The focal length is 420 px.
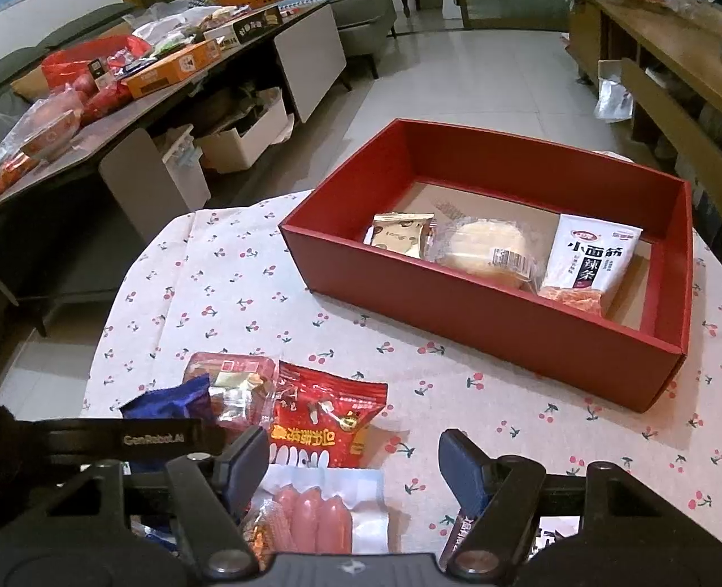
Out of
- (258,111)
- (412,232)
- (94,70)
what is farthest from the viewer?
(258,111)

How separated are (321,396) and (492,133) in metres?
0.272

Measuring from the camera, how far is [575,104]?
1.151 m

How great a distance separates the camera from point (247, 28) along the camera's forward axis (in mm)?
786

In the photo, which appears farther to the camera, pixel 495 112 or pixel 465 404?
pixel 495 112

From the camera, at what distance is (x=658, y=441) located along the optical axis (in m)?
0.204

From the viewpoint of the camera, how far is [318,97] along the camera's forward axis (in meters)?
1.198

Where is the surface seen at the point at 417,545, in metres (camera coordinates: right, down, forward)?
(0.032, 0.137, 0.201)

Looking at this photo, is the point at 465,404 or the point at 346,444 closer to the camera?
the point at 346,444

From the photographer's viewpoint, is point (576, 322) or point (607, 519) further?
point (576, 322)

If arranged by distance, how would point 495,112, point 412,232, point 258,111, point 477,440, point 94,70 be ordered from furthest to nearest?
point 495,112
point 258,111
point 94,70
point 412,232
point 477,440

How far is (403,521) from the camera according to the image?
0.698ft

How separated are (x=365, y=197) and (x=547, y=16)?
2.478 m

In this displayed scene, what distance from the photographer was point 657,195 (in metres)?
0.285

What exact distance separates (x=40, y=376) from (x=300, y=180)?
2.750 ft

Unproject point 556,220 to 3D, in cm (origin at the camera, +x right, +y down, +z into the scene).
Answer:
(17.7, -7.0, 35.0)

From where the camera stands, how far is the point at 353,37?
4.670 ft

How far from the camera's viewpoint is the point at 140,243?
0.558 meters

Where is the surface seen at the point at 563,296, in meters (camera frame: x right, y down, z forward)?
(0.133, -0.001, 0.255)

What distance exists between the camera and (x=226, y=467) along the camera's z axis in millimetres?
91

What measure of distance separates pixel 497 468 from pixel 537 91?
151.2 cm

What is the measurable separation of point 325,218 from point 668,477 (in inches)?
12.44

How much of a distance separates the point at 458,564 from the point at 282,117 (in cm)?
109.8
